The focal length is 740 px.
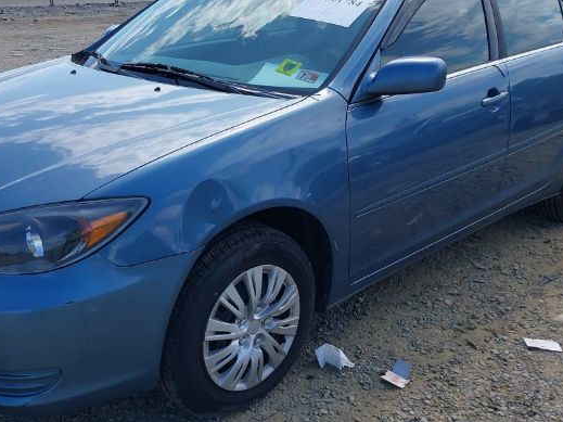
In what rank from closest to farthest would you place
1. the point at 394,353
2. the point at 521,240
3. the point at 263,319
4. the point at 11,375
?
the point at 11,375, the point at 263,319, the point at 394,353, the point at 521,240

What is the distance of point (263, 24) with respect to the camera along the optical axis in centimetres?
347

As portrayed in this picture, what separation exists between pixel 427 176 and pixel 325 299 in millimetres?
752

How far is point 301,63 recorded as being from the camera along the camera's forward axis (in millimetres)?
3188

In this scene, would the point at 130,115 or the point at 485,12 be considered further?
the point at 485,12

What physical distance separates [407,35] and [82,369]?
81.0 inches

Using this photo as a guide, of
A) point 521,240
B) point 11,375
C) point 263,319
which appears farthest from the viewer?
point 521,240

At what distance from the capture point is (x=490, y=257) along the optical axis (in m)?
4.48

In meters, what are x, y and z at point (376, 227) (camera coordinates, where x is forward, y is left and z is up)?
(3.22, -0.41, -0.07)

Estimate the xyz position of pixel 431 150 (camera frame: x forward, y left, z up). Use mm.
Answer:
(3374, -674, 276)

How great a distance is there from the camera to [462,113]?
11.6 ft

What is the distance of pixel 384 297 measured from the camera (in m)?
3.93

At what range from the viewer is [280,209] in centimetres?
284

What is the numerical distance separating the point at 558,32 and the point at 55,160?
3.20 meters

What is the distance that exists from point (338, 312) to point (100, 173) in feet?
5.58

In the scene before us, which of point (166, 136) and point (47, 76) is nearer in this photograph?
point (166, 136)

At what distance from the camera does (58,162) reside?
2519 mm

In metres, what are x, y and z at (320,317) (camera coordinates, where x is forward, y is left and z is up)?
(3.70, -0.19, -0.53)

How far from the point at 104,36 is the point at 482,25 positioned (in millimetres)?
2059

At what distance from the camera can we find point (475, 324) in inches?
146

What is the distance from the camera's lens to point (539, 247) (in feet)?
15.2

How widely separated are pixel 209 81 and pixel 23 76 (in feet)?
3.59

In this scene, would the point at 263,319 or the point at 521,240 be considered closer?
the point at 263,319
